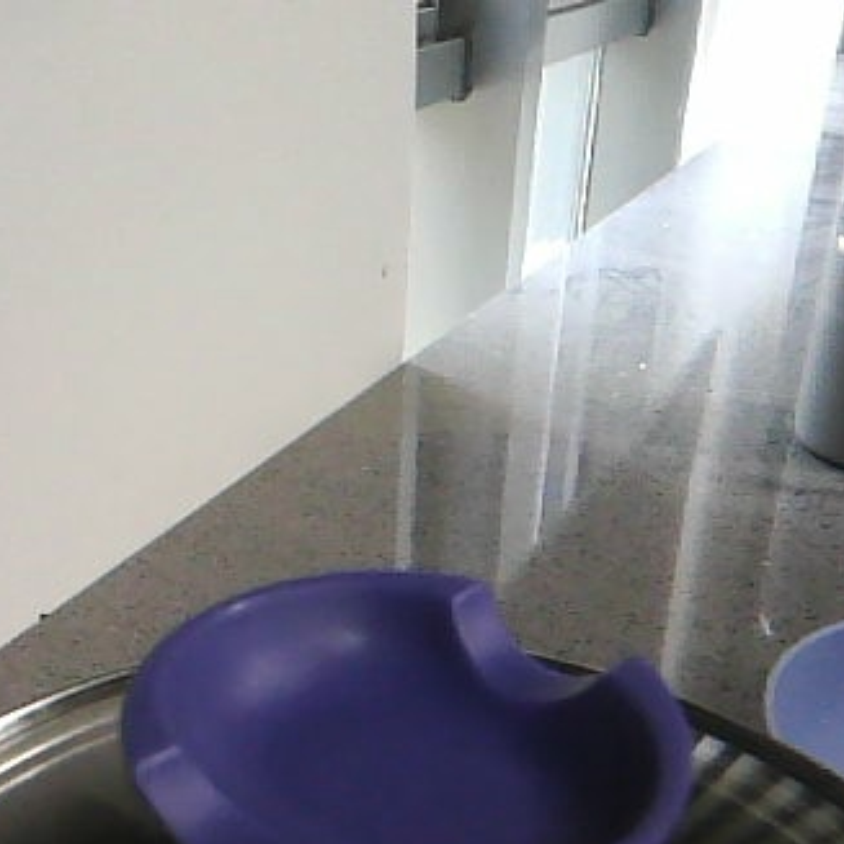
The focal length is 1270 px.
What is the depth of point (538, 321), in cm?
86.4
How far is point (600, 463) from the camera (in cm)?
66.4
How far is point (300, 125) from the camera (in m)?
0.602
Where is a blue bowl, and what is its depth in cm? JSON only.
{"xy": [349, 742], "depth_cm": 15.1}
